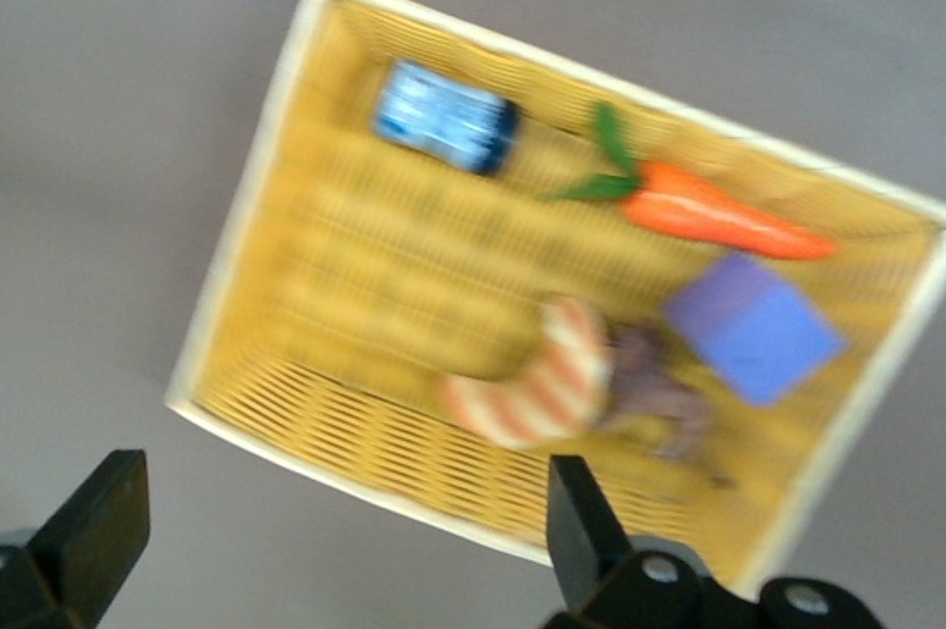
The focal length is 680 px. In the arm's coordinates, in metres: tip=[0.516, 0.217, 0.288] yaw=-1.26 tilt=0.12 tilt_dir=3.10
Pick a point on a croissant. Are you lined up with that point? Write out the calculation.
Croissant: at (537, 378)
Going straight down, the gripper lands at: (396, 215)
Offset right in the image ~ 0.090 m
Offset up in the image ~ -0.105 m
Image right, in the arm's axes = (cos(yaw), sin(yaw)) = (cos(-1.26), sin(-1.26)) = (0.306, -0.952)
Image up, in the arm's axes = (-sin(yaw), cos(yaw)) = (0.952, 0.306)
Move = offset right * image right + offset up * image up = 0.090 * (0.306, -0.952) + (-0.105) * (0.952, 0.306) = (-0.072, -0.118) m
Target = tip + move = (0.516, 0.217) + (-0.072, -0.118) = (0.444, 0.099) m
Length of the move = sqrt((-0.072)**2 + (-0.118)**2) = 0.138 m
Lined up (within 0.02 m)? 0.138 >= 0.02, so no
